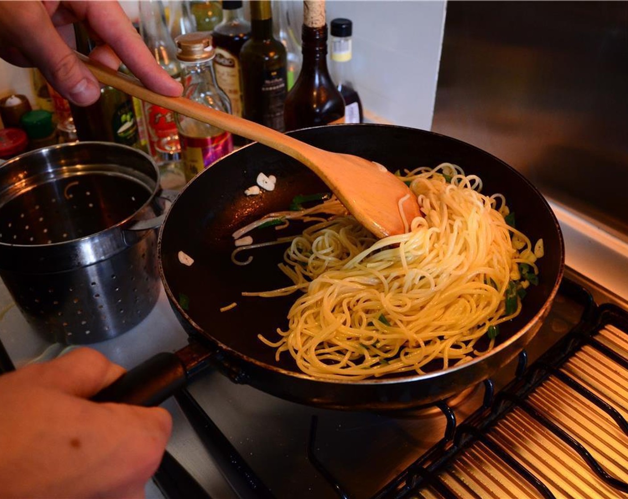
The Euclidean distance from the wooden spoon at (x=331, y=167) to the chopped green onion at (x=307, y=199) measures 8.9 cm.
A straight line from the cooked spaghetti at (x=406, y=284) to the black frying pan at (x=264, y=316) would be 10.4 cm long.
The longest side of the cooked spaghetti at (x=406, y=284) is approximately 20.7 cm.
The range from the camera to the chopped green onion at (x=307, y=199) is 69.4 cm.
